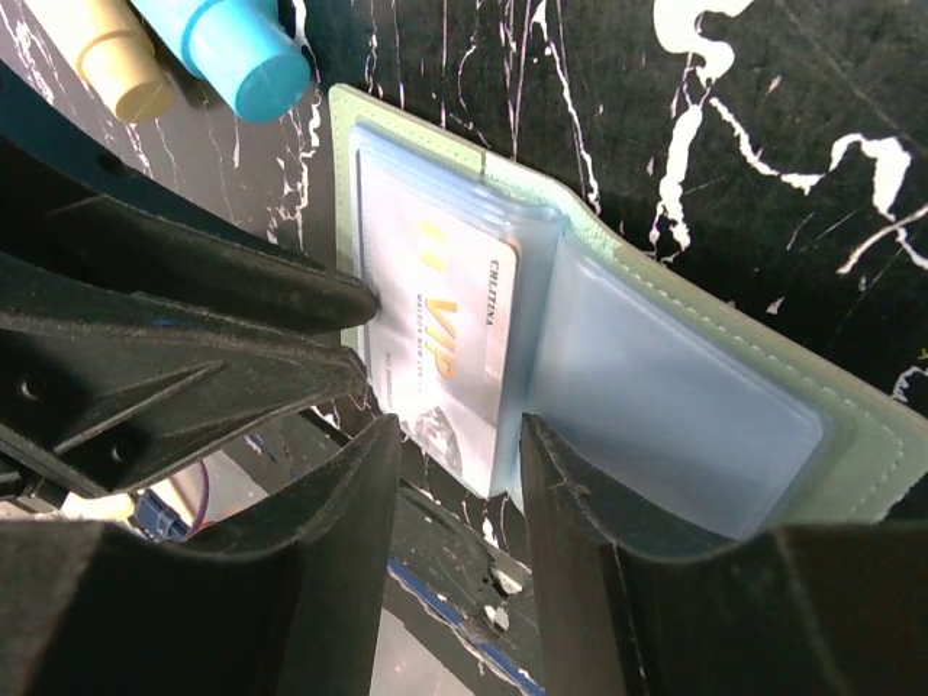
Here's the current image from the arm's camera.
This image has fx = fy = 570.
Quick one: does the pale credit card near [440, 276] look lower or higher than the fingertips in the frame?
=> The pale credit card near [440, 276] is higher in the frame.
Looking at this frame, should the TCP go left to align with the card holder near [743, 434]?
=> no
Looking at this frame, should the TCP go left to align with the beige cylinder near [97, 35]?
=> yes
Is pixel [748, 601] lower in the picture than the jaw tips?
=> Yes.
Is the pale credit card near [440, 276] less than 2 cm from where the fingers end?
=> no
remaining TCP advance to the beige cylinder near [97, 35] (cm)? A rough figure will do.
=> 14 cm or so.
